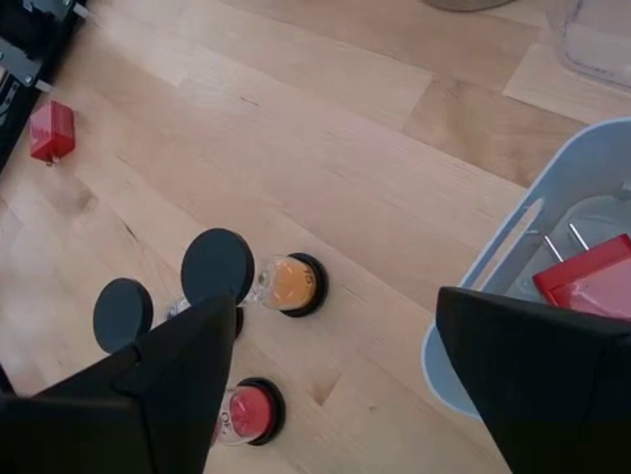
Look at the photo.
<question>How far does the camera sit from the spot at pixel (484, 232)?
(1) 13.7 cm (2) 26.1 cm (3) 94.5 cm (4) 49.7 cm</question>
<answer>2</answer>
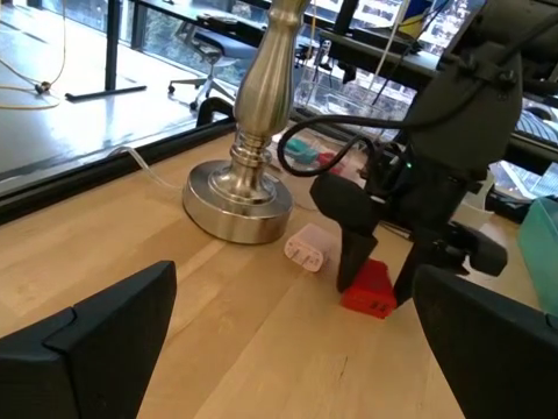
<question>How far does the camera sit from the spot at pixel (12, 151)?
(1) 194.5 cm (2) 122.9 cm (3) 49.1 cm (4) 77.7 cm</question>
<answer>1</answer>
